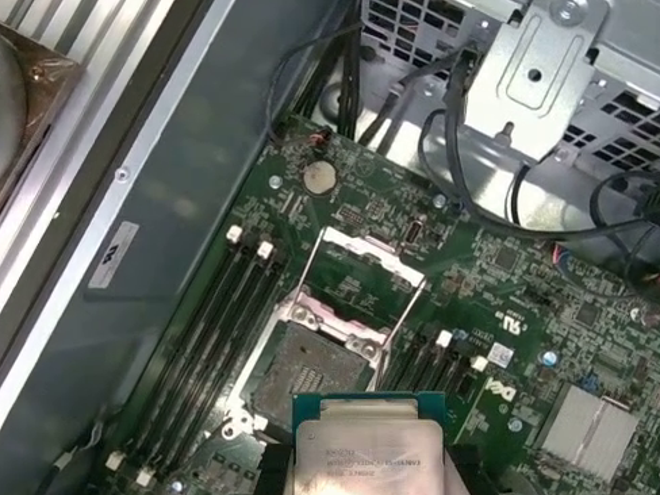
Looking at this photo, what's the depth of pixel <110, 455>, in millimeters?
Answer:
I'd estimate 315 mm.
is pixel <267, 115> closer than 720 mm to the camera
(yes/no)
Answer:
Yes.
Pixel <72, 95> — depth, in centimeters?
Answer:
The depth is 36.8 cm.
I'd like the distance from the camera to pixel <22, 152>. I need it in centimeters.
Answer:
35.5 cm, roughly.
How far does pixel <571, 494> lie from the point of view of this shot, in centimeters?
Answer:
30.7 cm, roughly.
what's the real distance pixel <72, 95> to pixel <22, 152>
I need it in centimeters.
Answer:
approx 5.1 cm
